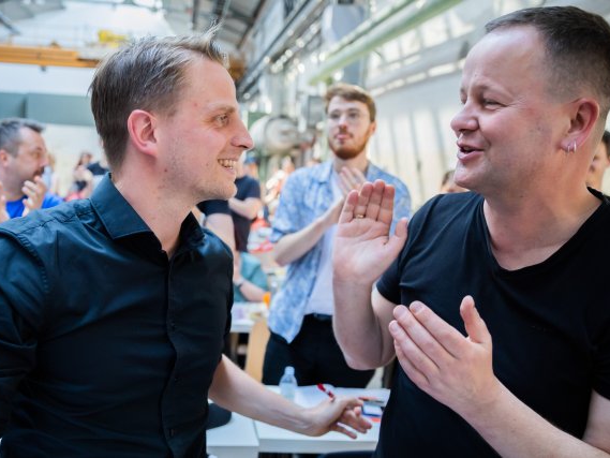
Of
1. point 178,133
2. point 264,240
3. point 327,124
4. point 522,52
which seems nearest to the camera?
point 522,52

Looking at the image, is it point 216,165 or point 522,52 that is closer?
point 522,52

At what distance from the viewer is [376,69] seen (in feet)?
22.3

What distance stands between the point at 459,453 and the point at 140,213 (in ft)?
3.13

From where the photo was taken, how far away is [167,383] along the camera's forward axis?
1340mm

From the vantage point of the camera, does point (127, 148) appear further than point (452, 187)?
No

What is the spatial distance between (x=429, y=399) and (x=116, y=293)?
30.6 inches

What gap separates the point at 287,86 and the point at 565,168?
12.3m

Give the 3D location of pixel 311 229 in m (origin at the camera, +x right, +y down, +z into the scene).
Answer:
(0.03, 0.00, 2.73)

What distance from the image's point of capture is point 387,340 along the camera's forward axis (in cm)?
164

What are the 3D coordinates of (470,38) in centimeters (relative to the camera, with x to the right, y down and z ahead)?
(129, -149, 432)

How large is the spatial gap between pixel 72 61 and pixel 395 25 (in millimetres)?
16537

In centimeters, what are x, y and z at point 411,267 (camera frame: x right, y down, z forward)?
(29, 10, 149)

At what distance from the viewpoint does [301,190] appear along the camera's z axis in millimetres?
3053

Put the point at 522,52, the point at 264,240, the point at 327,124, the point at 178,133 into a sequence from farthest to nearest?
the point at 264,240 → the point at 327,124 → the point at 178,133 → the point at 522,52

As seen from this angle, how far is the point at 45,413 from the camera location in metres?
1.24

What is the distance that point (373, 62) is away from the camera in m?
6.91

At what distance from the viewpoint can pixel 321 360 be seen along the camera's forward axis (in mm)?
2761

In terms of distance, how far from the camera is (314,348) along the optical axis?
278 centimetres

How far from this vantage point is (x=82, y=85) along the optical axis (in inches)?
964

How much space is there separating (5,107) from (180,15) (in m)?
8.11

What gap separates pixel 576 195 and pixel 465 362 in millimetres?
496
